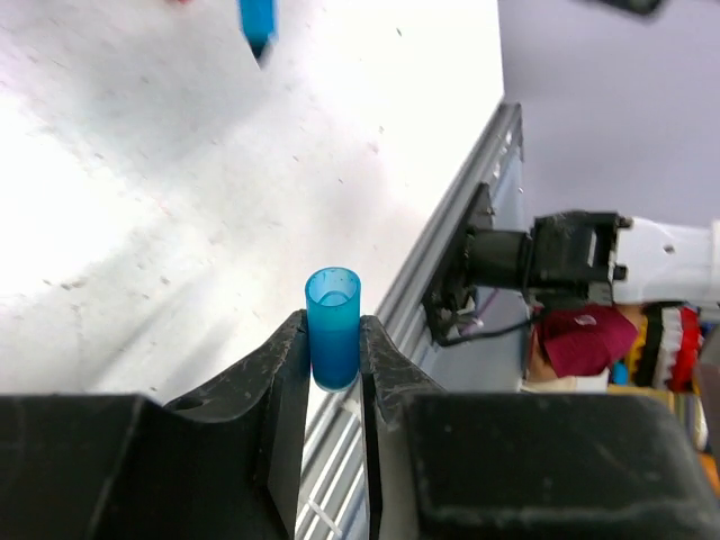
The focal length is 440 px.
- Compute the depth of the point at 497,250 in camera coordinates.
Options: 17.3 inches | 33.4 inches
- 17.3 inches
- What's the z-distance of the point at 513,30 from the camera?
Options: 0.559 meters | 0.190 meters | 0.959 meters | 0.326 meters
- 0.559 meters
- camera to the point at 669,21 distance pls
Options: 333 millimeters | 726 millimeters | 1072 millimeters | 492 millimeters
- 492 millimeters
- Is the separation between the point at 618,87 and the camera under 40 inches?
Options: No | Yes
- Yes
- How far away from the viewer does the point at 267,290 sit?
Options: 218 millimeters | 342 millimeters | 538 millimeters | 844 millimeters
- 218 millimeters
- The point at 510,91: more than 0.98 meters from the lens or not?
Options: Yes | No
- No
